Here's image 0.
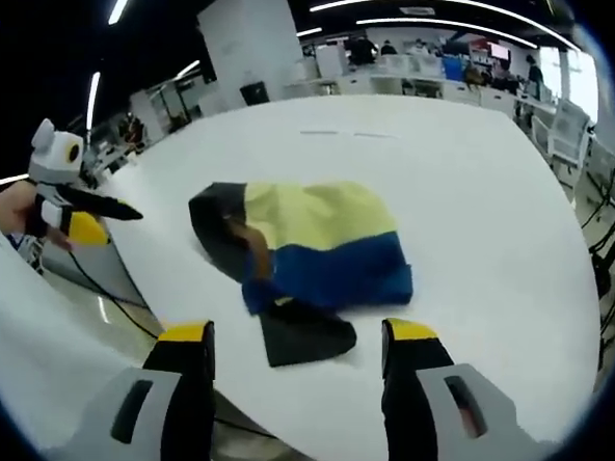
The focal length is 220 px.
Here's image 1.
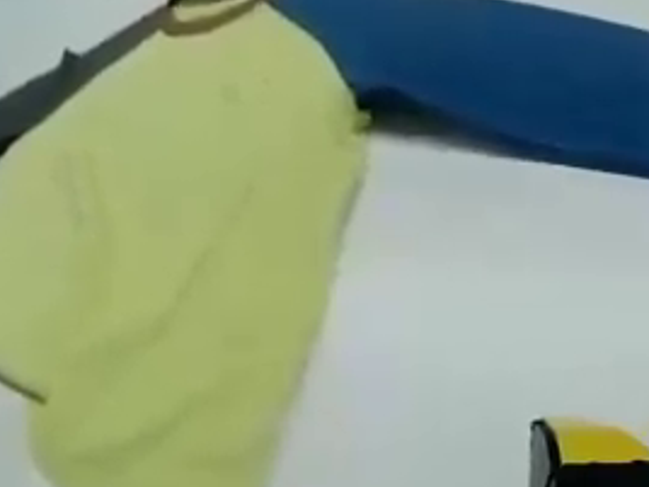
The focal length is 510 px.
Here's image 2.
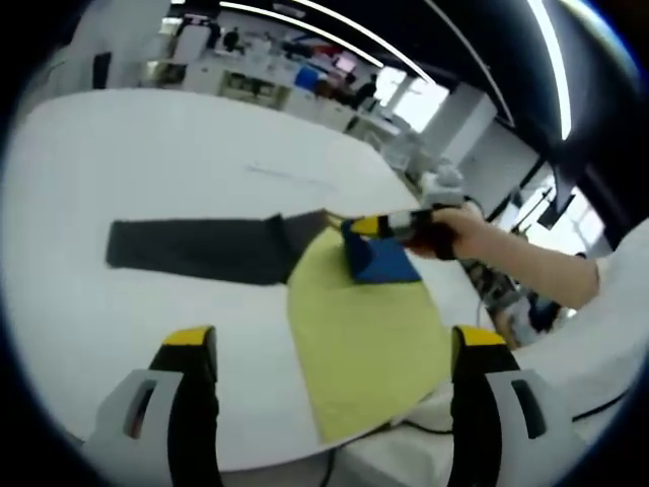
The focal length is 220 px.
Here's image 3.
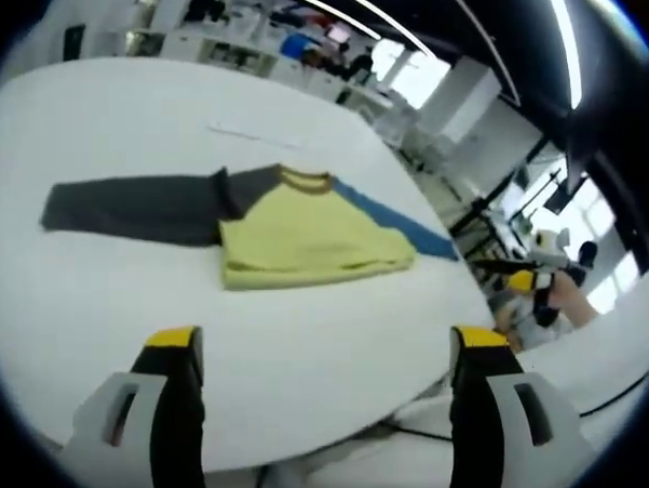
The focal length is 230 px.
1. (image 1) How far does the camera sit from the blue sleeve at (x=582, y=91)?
24 cm
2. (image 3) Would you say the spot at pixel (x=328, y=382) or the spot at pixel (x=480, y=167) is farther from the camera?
the spot at pixel (x=480, y=167)
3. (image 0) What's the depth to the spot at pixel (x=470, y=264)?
20 cm
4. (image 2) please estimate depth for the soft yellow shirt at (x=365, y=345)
31 cm
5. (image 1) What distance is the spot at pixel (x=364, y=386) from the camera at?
21 cm
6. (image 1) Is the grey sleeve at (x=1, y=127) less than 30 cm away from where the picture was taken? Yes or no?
no
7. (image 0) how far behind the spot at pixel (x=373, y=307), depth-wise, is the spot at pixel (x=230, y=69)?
234 cm
